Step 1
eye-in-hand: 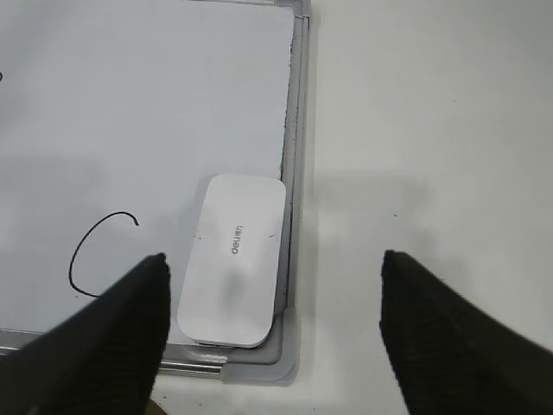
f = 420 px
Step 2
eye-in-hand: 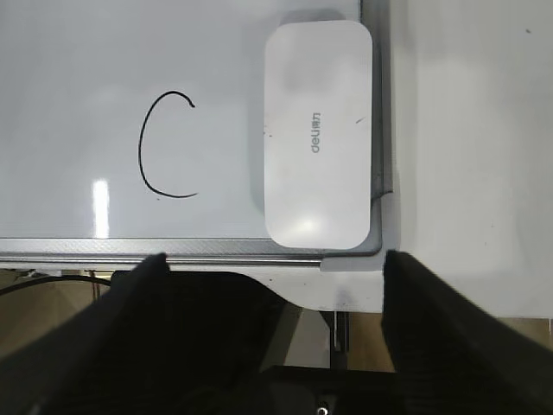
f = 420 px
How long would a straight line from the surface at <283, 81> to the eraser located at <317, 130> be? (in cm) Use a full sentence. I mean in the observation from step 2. The straight-line distance between the surface at <283, 81> and the eraser located at <317, 130> is 3.4 centimeters.
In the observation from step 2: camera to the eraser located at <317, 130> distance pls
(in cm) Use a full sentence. The distance from the camera to the eraser located at <317, 130> comes out to 23.8 centimeters.
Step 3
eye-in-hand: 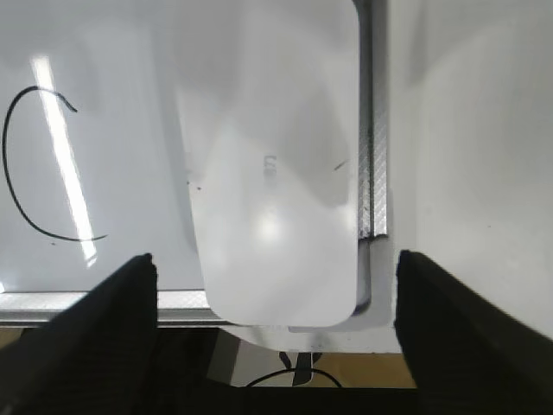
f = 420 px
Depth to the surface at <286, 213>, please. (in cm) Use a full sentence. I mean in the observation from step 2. The camera depth at the surface at <286, 213> is 24.6 centimeters.
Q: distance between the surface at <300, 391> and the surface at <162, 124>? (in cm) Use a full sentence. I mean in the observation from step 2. In the real scene, the surface at <300, 391> and the surface at <162, 124> are separated by 20.5 centimeters, point to point.
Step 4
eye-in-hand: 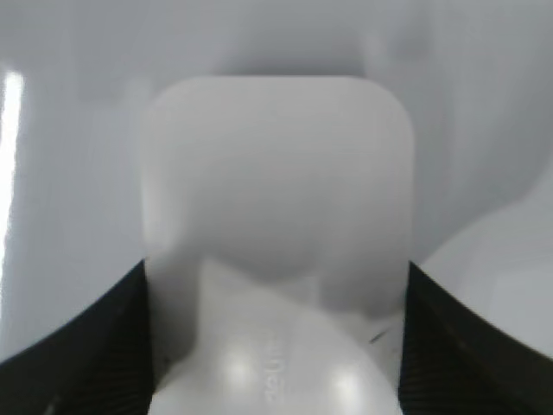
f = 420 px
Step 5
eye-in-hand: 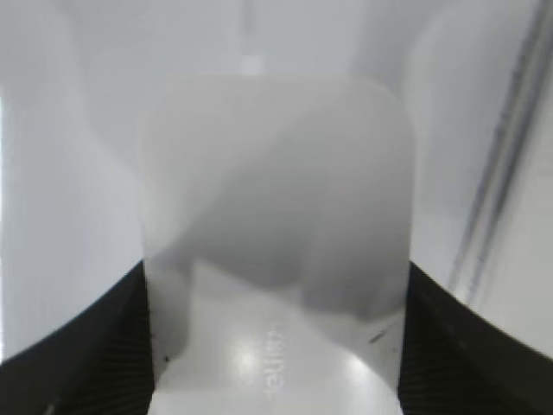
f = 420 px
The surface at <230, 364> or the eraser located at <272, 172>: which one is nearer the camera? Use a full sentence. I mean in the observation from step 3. The nearer to the camera, of the surface at <230, 364> and the eraser located at <272, 172>, is the eraser located at <272, 172>.
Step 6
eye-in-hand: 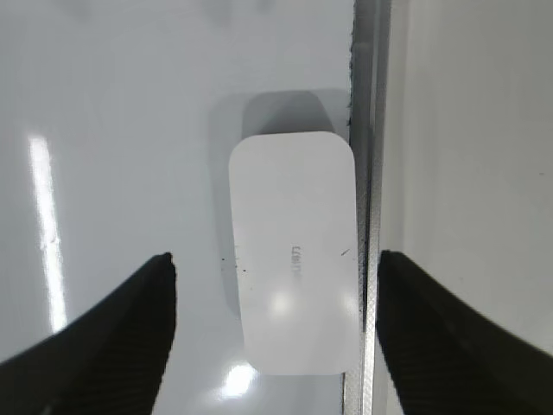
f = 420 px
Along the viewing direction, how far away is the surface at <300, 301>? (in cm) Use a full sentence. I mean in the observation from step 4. The camera is separated from the surface at <300, 301> by 9.8 centimeters.
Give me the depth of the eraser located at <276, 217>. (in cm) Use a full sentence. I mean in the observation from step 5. The eraser located at <276, 217> sits 9.5 centimeters from the camera.
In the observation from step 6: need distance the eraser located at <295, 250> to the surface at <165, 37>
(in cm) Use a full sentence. The surface at <165, 37> lies at a distance from the eraser located at <295, 250> of about 12.7 centimeters.
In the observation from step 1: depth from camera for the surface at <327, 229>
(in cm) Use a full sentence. The distance from the camera to the surface at <327, 229> comes out to 35.3 centimeters.
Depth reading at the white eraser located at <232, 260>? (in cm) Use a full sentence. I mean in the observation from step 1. Seen from the camera, the white eraser located at <232, 260> lies at a depth of 28.7 centimeters.
